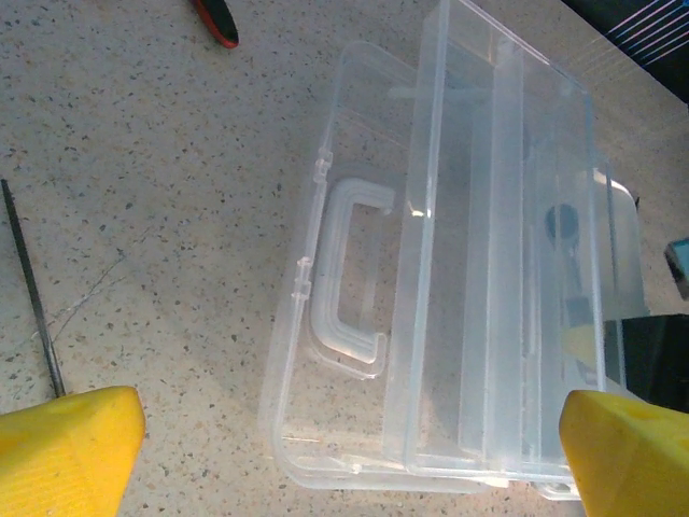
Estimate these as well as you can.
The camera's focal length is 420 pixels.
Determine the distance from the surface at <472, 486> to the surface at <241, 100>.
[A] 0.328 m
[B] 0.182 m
A
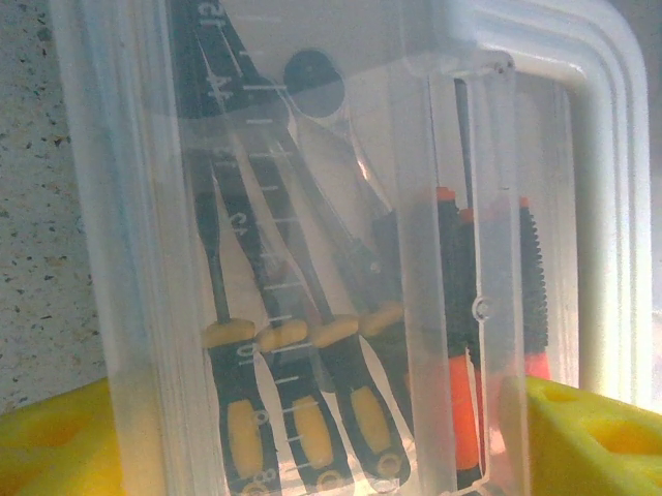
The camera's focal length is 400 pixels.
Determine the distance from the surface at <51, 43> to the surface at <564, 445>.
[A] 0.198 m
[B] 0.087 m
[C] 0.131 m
A
